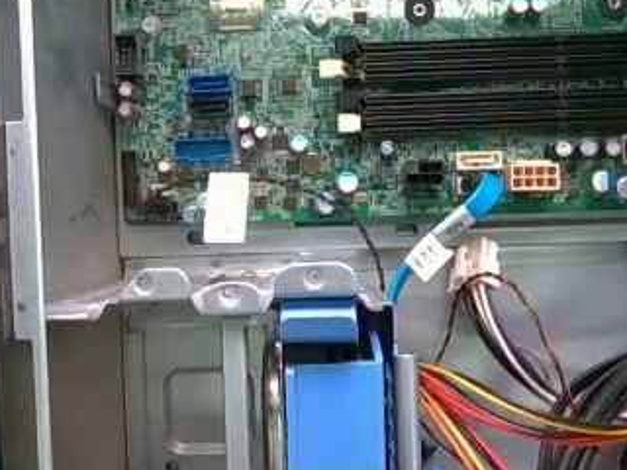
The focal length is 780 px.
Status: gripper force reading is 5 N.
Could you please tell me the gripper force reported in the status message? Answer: The reported gripper force is 5 N.
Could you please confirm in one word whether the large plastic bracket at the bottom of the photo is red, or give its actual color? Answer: Blue
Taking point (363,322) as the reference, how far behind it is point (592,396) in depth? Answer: Approx. 98 mm.
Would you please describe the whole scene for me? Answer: The photo looks into an open metal computer case, with a green circuit board along the top that holds black memory slots and several connectors. Below it is a bright blue plastic bracket, with a blue cable rising beside it. A bundle of red, yellow, orange and black wires and a white plug lie at the lower right.
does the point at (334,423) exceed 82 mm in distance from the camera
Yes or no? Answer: Yes.
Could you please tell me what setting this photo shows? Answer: Inside an open computer case
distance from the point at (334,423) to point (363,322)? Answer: Approx. 23 mm.
